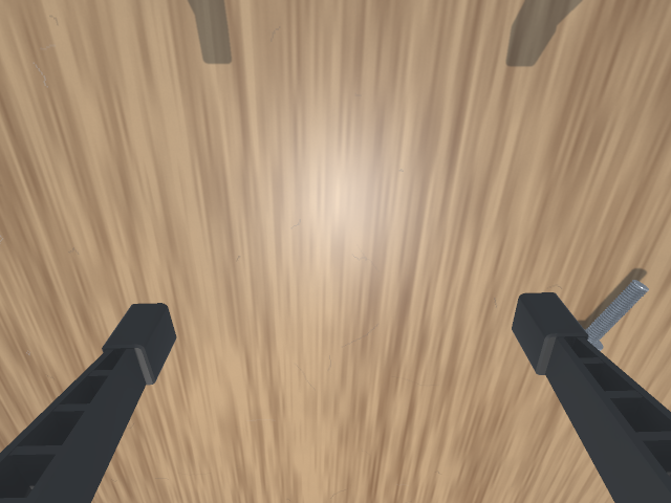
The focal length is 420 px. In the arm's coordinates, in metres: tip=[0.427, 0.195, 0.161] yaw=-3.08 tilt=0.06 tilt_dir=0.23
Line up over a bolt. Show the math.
Bolt: pixel (615, 312)
Spot straight below the gripper: (351, 178)
Error right in the picture ≈ 0.129 m
Error up in the picture ≈ -0.067 m
Picture right, in the arm's axes = (cos(yaw), sin(yaw)) = (cos(-3.08), sin(-3.08)) = (-0.998, -0.062)
Picture up, in the arm's axes = (-sin(yaw), cos(yaw)) = (0.062, -0.998)
Move = error right × picture right + error up × picture up = 0.129 × (-0.998, -0.062) + (-0.067) × (0.062, -0.998) = (-0.133, 0.059) m
New position = tip + move = (0.427, 0.195) + (-0.133, 0.059) = (0.294, 0.254) m
Distance to move = √((-0.133)² + 0.059²) = 0.145 m
Lined up before the move (within 0.02 m)? 0.145 ≥ 0.02, so no
